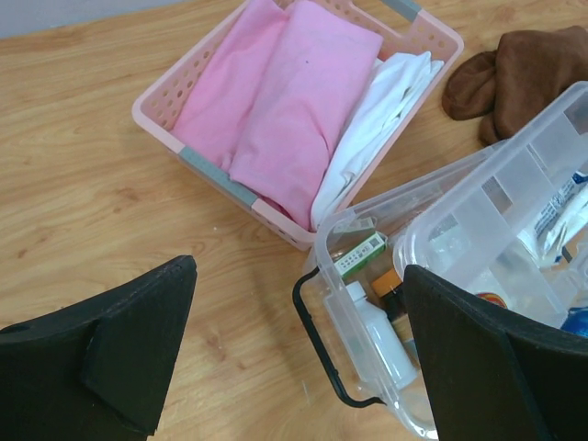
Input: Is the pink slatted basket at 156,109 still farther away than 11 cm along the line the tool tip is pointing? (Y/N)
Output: Y
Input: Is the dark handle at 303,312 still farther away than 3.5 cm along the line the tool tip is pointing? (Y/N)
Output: Y
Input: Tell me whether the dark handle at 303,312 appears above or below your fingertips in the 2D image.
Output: below
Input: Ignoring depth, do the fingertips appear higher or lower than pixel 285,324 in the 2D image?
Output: higher
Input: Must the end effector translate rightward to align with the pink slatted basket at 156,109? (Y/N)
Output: N
